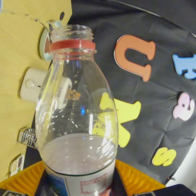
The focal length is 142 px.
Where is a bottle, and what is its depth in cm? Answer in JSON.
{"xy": [76, 118], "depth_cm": 8.7}
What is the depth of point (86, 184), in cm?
9.0
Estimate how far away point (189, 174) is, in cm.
108.9
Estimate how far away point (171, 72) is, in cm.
90.2
